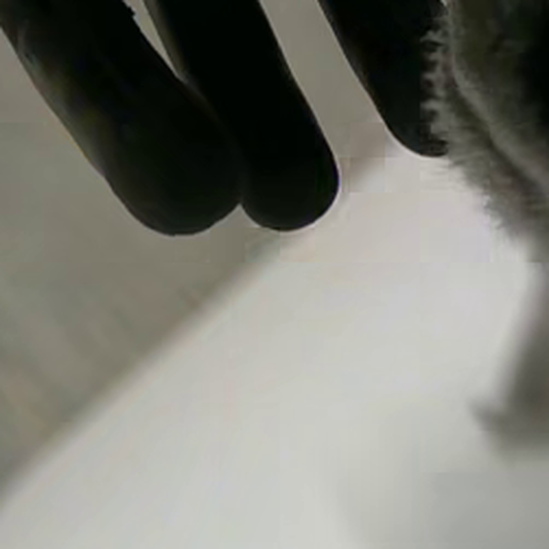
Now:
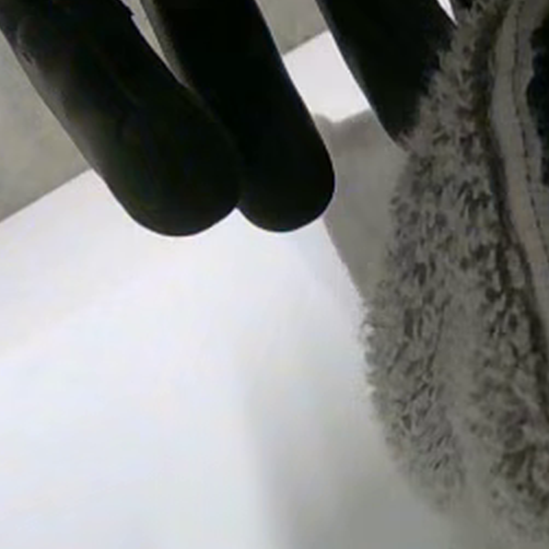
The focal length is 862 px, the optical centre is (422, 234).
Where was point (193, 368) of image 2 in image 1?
[247, 500]
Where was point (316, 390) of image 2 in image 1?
[349, 487]
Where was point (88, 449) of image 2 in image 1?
out of view
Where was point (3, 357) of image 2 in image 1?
[83, 540]
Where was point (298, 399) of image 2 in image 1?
[336, 498]
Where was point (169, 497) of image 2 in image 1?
out of view
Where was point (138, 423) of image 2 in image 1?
out of view
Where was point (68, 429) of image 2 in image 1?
out of view
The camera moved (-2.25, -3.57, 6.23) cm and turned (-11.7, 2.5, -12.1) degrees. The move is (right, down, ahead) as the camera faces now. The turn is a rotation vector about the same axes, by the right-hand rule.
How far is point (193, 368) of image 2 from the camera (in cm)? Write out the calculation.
Same point in image 1: (247, 500)
Lens distortion: small
Without the rotation = (247, 500) rotated by (11.7, -2.5, 12.1) degrees = (182, 275)
Parallax in y = 275 - 368 = -93 px
Pixels from centre = 275 - 234 = 41 px
Depth = (focal length × move down - pixels from centre × move ahead) / parallax = (862 × (-3.57) - 41 × 6.23) / (-93) = (-3077.34 - 255.43) / (-93) = -3332.77 / (-93) = 35.8 cm
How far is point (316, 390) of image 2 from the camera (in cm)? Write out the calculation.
Same point in image 1: (349, 487)
Lens distortion: small
Without the rotation = (349, 487) rotated by (11.7, -2.5, 12.1) degrees = (283, 282)
Parallax in y = 282 - 390 = -108 px
Pixels from centre = 282 - 234 = 48 px
Depth = (focal length × move down - pixels from centre × move ahead) / parallax = (862 × (-3.57) - 48 × 6.23) / (-108) = (-3077.34 - 299.04) / (-108) = -3376.38 / (-108) = 31.3 cm
